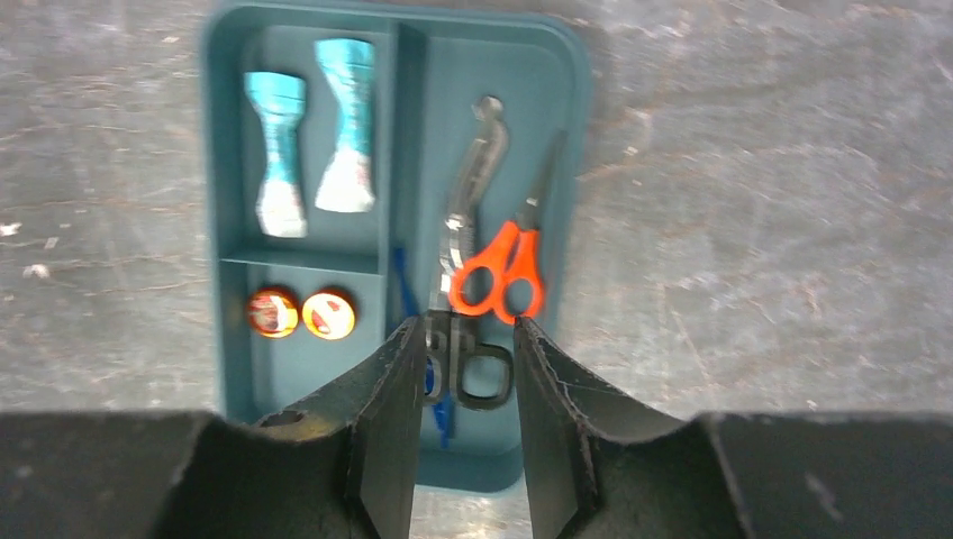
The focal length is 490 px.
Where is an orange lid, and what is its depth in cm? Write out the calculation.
Pixel: (328, 314)
Edges: (317, 292), (340, 338)
Apparent size = √((340 − 317)² + (338 − 292)²) = 51 px
Actual size ≈ 2.6 cm
Distance = focal length × actual size / apparent size = 490 × 2.6 / 51 = 25.0 cm
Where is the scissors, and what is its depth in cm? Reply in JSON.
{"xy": [517, 236], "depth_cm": 22.6}
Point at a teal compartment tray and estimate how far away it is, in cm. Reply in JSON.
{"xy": [457, 56], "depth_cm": 20.9}
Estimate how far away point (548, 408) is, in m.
0.081
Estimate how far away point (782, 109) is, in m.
0.208
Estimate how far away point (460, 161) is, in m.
0.222
